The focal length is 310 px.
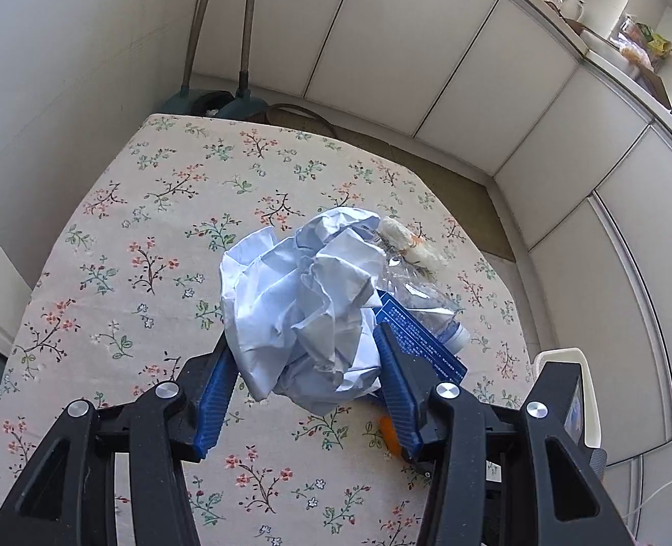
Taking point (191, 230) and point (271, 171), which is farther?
point (271, 171)

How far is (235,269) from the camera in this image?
10.9 cm

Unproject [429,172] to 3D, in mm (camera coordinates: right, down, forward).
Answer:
(343, -358, 1064)

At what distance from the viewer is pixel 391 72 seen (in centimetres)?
79.3

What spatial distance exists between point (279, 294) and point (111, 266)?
9.00 inches

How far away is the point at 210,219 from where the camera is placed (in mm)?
303

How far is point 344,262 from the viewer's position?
96mm

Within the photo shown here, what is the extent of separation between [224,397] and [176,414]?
2.0cm

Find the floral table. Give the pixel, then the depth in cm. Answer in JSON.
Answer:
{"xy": [147, 252], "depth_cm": 25.8}

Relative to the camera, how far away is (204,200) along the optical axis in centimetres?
31.3

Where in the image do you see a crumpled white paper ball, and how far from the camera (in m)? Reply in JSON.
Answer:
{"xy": [305, 308], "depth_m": 0.098}

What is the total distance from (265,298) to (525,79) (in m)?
1.128

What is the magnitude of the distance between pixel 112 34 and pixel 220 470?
0.633 meters

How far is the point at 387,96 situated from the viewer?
2.839 feet

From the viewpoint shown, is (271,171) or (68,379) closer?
(68,379)

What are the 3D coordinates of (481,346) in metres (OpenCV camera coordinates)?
(0.186, 0.095, 0.365)

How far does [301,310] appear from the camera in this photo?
0.099m

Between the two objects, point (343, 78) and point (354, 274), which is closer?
point (354, 274)

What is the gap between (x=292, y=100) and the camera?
2.884ft
